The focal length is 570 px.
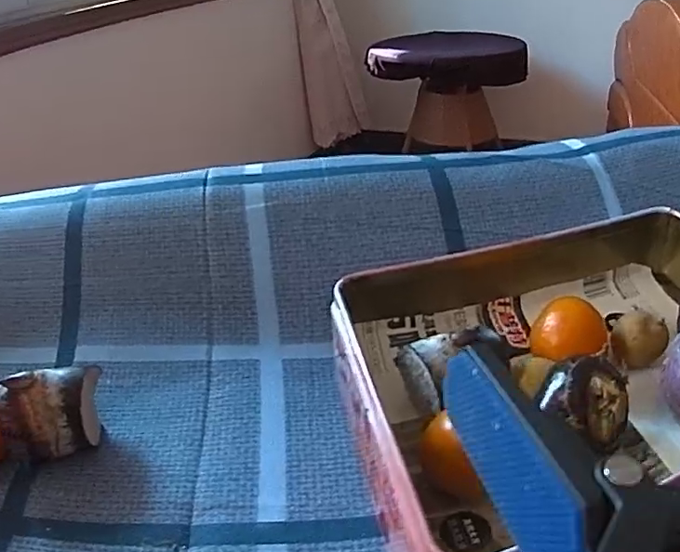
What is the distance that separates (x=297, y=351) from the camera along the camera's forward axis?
0.920ft

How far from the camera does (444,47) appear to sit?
1.897 m

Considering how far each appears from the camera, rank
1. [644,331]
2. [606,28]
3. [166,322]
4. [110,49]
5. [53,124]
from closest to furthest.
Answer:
[644,331]
[166,322]
[53,124]
[110,49]
[606,28]

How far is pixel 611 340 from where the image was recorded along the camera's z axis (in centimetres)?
24.7

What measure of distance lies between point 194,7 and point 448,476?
1768 millimetres

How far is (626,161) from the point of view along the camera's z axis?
326mm

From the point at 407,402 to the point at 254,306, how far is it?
9.7cm

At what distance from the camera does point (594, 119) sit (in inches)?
88.88

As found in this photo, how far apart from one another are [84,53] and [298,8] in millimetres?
1164

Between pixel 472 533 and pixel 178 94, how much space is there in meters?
1.663

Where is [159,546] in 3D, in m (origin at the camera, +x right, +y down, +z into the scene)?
(-0.059, 0.101, 0.183)

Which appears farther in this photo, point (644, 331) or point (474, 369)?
point (644, 331)

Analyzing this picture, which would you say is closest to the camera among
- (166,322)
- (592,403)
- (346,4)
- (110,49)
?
(592,403)

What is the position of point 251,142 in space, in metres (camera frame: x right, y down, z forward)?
(-0.320, -0.489, 2.032)

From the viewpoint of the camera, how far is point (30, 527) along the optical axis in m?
0.184

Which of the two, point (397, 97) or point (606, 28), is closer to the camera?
point (606, 28)

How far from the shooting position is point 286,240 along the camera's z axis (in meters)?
0.303

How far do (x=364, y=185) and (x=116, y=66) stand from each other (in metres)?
1.317

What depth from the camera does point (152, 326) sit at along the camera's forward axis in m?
0.282

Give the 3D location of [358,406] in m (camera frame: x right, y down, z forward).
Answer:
(0.008, 0.049, 0.211)

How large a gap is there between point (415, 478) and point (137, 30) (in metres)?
1.535

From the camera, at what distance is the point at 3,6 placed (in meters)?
1.043

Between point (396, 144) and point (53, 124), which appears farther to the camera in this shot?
point (396, 144)
